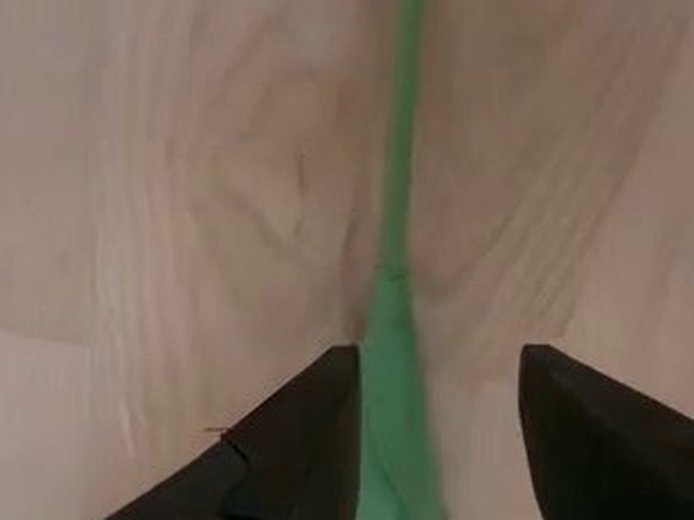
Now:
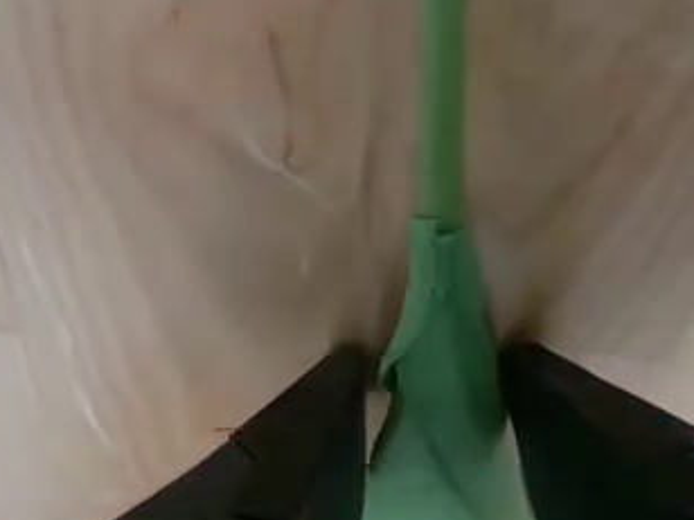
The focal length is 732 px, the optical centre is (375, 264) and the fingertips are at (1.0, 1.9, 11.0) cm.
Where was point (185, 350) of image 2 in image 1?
[207, 374]
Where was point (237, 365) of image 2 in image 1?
[243, 385]
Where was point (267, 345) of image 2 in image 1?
[267, 368]
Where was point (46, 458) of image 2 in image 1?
[81, 465]
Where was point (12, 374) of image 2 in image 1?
[77, 383]
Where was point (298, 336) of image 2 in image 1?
[292, 360]
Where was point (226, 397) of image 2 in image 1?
[231, 411]
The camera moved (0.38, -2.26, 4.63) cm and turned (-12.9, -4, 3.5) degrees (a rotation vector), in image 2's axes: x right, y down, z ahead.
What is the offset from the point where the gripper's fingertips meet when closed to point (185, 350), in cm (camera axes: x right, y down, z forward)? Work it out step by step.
In image 1: (207, 374)
Lens distortion: small
With the camera's turn undone = (207, 374) rotated by (12.9, 4, -3.5) degrees = (263, 216)
Parallax in y = 216 - 350 = -134 px
Pixels from centre = 216 - 264 = -48 px
Depth = (focal length × move down - pixels from centre × move ahead) / parallax = (732 × (-2.26) - (-48) × 4.63) / (-134) = (-1654.32 - (-222.24)) / (-134) = -1432.08 / (-134) = 10.7 cm
Right of the camera = (x - centre x) × depth / focal length = (185 - 375) × 10.7 / 732 = -2.8 cm
Down from the camera = (y - centre y) × depth / focal length = (350 - 264) × 10.7 / 732 = 1.3 cm
Offset = (right, down, depth) - fingertips = (-2.8, 1.3, 10.7) - (1.0, 1.9, 11.0) = (-3.8, -0.6, -0.3) cm
Between the fingers? maybe
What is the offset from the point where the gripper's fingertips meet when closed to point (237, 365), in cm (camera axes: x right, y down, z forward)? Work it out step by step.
In image 1: (243, 385)
Lens distortion: small
With the camera's turn undone = (243, 385) rotated by (12.9, 4, -3.5) degrees = (299, 225)
Parallax in y = 225 - 365 = -140 px
Pixels from centre = 225 - 264 = -39 px
Depth = (focal length × move down - pixels from centre × move ahead) / parallax = (732 × (-2.26) - (-39) × 4.63) / (-140) = (-1654.32 - (-180.57)) / (-140) = -1473.75 / (-140) = 10.5 cm
Right of the camera = (x - centre x) × depth / focal length = (237 - 375) × 10.5 / 732 = -2.0 cm
Down from the camera = (y - centre y) × depth / focal length = (365 - 264) × 10.5 / 732 = 1.4 cm
Offset = (right, down, depth) - fingertips = (-2.0, 1.4, 10.5) - (1.0, 1.9, 11.0) = (-3.0, -0.5, -0.5) cm
Between the fingers? maybe
